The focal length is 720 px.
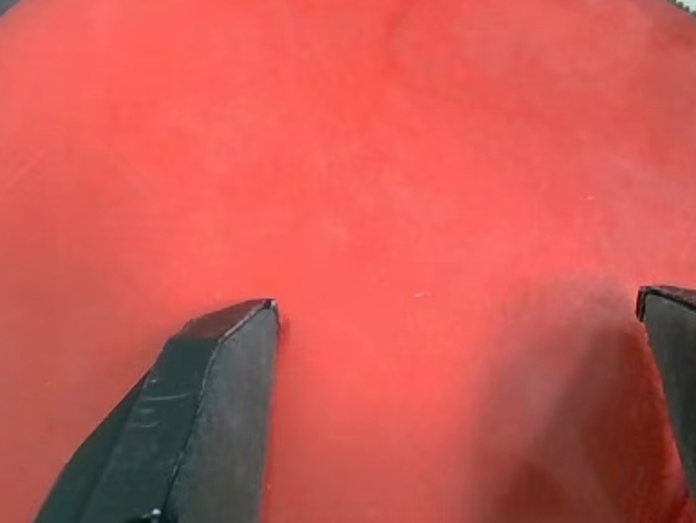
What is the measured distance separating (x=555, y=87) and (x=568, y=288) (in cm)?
3.9

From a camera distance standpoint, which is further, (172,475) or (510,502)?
(510,502)

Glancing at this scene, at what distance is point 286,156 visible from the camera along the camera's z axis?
0.393ft

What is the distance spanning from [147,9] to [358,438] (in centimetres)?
8.4

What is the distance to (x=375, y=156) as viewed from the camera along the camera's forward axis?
120 millimetres

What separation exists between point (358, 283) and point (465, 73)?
0.148 feet

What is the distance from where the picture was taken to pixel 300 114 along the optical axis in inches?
4.84

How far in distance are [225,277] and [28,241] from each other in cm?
3.0

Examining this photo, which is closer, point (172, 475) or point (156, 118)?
point (172, 475)

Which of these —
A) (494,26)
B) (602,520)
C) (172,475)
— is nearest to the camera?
(172,475)

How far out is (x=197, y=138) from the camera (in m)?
0.121

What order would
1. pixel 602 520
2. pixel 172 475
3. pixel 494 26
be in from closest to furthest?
pixel 172 475 < pixel 602 520 < pixel 494 26

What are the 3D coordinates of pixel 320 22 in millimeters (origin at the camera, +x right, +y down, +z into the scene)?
(-5, -44, 130)

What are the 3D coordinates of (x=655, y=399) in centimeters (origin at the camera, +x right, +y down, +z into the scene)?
(4.5, 2.0, 10.4)

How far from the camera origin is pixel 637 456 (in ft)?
0.329

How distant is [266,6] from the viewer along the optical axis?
131 mm

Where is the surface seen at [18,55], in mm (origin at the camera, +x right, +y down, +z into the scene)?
(-56, -35, 124)

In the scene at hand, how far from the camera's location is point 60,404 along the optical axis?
102mm

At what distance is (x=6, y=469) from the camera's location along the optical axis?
9.8cm

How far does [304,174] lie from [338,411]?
0.128ft

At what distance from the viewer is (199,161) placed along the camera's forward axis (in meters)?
0.119

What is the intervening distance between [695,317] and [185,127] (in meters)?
0.084
